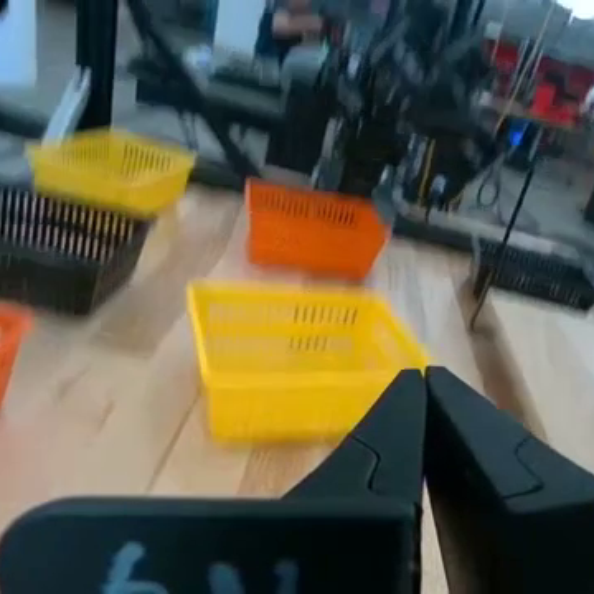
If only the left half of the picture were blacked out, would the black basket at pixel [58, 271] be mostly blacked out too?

yes

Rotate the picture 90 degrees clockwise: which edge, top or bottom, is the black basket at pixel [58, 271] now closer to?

top

